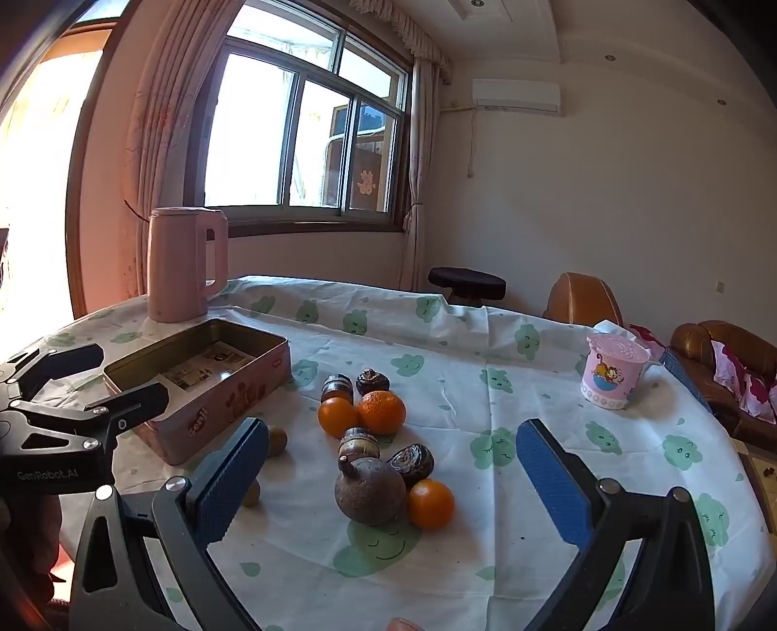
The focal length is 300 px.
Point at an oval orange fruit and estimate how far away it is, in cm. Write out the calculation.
Position in the image: (338, 415)
Edge pixels: (321, 427), (353, 405)
Apparent span = √((353 − 321)² + (427 − 405)²) = 39 px
True span ≈ 3.6 cm
Distance = focal length × true span / apparent span = 300 × 3.6 / 39 = 27.7 cm
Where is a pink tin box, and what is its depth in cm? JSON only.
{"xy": [217, 369], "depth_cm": 34.0}
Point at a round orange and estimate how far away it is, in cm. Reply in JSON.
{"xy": [430, 500], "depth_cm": 17.6}
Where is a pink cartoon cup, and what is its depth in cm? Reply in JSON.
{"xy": [616, 362], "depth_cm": 31.0}
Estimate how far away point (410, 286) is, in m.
2.511
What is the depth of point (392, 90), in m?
1.966
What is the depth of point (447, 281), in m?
2.120
